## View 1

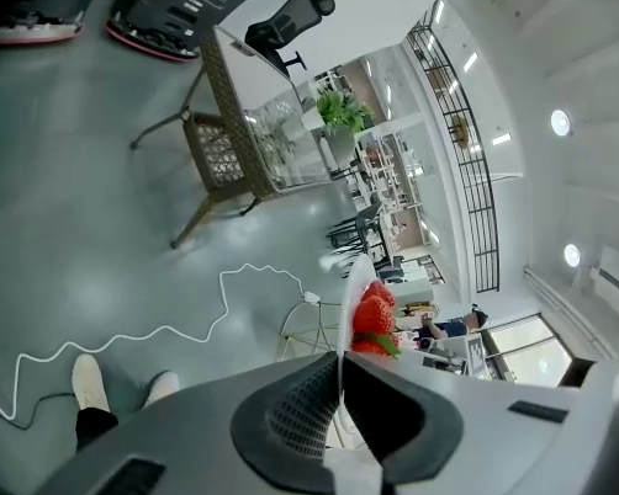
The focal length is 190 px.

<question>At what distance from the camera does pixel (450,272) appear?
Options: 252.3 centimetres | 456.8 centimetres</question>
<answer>456.8 centimetres</answer>
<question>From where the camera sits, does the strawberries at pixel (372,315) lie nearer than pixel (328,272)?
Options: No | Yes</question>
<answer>Yes</answer>
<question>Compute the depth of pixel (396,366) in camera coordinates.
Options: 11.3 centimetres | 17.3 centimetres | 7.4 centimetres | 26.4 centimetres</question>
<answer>7.4 centimetres</answer>
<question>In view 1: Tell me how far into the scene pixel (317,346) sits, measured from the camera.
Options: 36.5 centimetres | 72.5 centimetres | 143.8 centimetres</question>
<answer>143.8 centimetres</answer>
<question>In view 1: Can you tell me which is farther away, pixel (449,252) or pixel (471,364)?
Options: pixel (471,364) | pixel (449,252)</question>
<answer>pixel (449,252)</answer>
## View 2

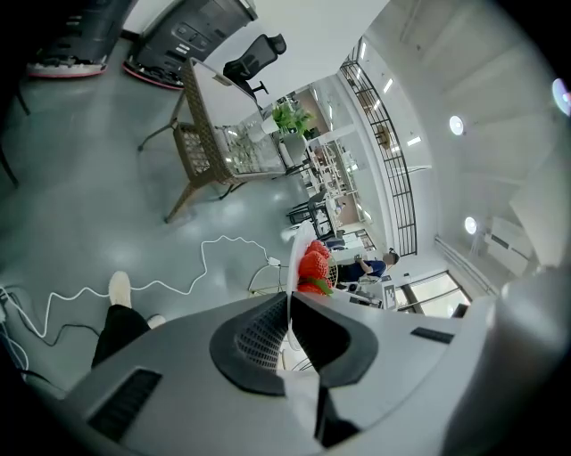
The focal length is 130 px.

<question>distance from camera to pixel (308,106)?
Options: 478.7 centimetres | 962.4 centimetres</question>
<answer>478.7 centimetres</answer>
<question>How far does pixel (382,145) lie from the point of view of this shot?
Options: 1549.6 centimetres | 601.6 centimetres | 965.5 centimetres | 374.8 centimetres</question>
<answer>374.8 centimetres</answer>
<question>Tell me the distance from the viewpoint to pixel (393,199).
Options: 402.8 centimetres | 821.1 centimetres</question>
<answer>402.8 centimetres</answer>
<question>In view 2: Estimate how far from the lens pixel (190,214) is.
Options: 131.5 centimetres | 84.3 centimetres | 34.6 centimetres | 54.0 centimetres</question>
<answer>84.3 centimetres</answer>
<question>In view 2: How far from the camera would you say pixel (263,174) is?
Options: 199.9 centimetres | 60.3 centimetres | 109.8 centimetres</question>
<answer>60.3 centimetres</answer>
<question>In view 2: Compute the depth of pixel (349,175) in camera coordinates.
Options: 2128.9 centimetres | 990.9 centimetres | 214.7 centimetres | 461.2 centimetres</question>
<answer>461.2 centimetres</answer>
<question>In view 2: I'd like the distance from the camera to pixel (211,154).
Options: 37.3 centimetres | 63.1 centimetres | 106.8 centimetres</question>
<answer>37.3 centimetres</answer>
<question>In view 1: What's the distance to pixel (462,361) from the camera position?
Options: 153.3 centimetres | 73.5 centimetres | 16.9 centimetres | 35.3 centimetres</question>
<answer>16.9 centimetres</answer>
